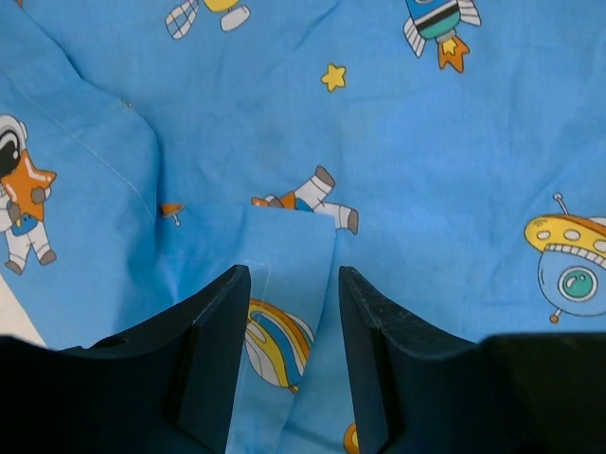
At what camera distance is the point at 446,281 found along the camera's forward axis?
0.543 ft

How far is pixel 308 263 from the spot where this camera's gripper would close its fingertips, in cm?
3.6

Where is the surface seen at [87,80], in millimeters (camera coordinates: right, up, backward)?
(-132, 92, -222)

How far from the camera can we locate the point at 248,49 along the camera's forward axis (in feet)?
0.630

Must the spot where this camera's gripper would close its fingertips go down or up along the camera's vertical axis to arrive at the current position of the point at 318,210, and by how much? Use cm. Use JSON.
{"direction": "up", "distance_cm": 2.7}

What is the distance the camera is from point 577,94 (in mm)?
150

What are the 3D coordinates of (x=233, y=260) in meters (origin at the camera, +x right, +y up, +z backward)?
(-0.039, -0.015, -0.199)

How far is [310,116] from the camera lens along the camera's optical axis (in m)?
0.184

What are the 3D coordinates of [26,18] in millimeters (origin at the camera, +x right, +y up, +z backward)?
(-175, 135, -231)

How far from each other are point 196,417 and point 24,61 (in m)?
0.253

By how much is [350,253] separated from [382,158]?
0.156ft

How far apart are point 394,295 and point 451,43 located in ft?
0.383

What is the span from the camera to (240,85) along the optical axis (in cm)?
19.5

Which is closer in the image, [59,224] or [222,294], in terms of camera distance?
[222,294]

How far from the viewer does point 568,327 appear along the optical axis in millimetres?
154

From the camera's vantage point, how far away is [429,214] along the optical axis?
168 mm

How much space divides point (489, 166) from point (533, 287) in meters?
0.055

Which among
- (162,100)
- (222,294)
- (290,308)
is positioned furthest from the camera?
(162,100)

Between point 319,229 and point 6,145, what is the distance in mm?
181

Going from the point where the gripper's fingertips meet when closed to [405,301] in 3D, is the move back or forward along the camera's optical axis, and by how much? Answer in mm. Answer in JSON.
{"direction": "forward", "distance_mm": 22}

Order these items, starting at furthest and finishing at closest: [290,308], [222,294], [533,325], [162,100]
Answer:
[162,100]
[290,308]
[533,325]
[222,294]

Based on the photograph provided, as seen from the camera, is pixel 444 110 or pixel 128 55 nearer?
pixel 444 110

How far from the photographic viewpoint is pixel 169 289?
21.2 cm

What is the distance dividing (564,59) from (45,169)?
0.839ft

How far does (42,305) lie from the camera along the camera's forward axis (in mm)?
195

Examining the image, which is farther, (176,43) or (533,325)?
(176,43)

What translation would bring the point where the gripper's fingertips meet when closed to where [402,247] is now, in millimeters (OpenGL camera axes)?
(51, 9, -22)
